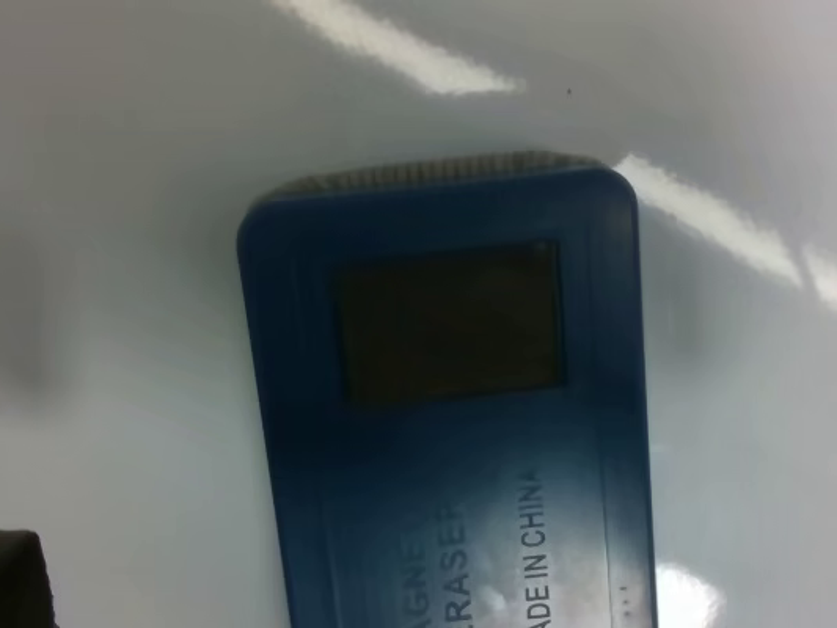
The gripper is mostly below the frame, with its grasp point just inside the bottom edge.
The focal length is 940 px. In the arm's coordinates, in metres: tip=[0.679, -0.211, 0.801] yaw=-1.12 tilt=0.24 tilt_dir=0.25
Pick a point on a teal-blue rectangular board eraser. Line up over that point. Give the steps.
Teal-blue rectangular board eraser: at (457, 473)
Going straight down, the gripper lands at: (450, 588)
Offset right in the image ~ 0.001 m
Offset up in the image ~ 0.016 m
Image right, in the arm's axes = (cos(yaw), sin(yaw)) = (cos(-1.12), sin(-1.12)) = (0.436, -0.900)
Image up, in the arm's axes = (-sin(yaw), cos(yaw)) = (0.900, 0.436)
Move = offset right * image right + offset up * image up = 0.001 * (0.436, -0.900) + 0.016 * (0.900, 0.436) = (0.015, 0.006) m
Target = tip + move = (0.679, -0.211) + (0.015, 0.006) = (0.694, -0.205) m
Distance to move = sqrt(0.015**2 + 0.006**2) = 0.016 m
Lined up before the move (within 0.02 m)? 0.016 < 0.02, so yes
